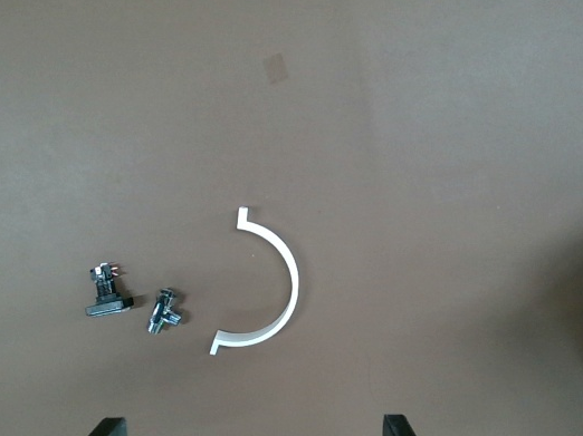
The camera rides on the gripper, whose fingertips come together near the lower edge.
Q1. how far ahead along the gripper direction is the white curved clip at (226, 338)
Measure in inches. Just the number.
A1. 15.4

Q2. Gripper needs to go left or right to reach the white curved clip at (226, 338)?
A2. left

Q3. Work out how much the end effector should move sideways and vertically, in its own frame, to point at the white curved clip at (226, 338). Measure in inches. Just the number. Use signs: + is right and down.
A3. [-2.6, 2.8]

